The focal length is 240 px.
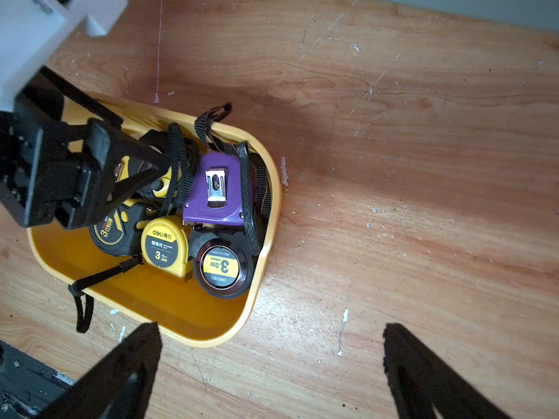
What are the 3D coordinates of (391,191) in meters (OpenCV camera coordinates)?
(0.101, -0.016, 0.214)

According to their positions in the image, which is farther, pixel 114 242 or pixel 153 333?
pixel 114 242

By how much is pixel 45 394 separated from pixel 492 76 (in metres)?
0.607

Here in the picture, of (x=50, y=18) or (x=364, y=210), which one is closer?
(x=50, y=18)

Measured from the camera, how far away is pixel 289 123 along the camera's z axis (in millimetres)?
233

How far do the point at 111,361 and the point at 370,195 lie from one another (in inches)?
8.12

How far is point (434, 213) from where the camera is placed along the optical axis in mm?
206

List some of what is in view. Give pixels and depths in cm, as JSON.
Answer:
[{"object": "squarish yellow case", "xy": [165, 247], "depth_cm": 22.5}, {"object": "storage box", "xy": [165, 301], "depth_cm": 21.5}, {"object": "black-and-yellow case", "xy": [110, 228], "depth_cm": 23.2}, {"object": "round black case", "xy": [221, 266], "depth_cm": 19.7}, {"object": "purple case", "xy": [216, 189], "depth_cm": 20.2}]

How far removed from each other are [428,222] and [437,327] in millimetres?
85

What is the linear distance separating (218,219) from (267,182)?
56mm

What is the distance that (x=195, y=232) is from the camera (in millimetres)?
210

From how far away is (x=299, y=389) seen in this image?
0.236m

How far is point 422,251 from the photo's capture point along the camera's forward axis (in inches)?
8.23

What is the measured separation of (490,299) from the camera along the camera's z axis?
199 millimetres

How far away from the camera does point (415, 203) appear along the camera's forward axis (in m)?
0.209

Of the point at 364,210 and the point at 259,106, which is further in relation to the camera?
the point at 259,106

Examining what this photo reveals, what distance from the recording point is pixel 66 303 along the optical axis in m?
0.306

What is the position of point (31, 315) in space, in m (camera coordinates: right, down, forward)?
(-0.343, 0.137, 0.321)
